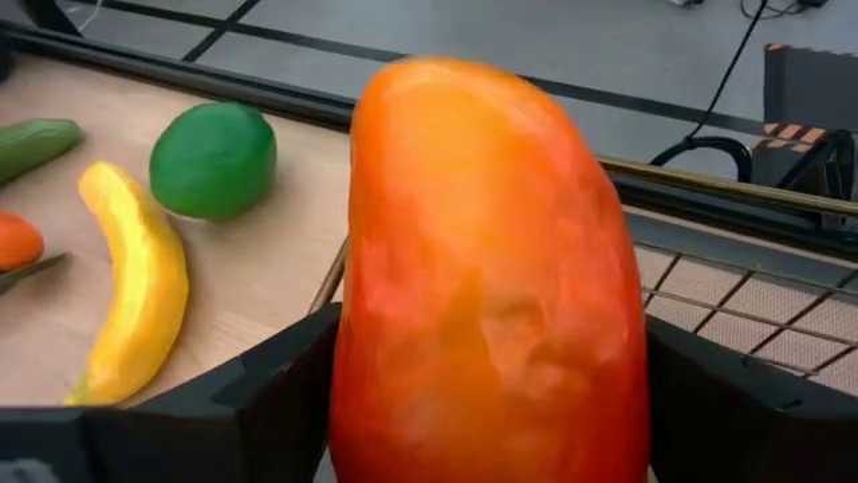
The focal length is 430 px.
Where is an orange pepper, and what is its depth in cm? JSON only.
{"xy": [489, 393], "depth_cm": 6.7}
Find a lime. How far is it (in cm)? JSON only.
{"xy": [212, 163], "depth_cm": 26.2}
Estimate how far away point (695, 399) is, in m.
0.072
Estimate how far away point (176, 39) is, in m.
1.936
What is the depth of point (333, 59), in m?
1.771
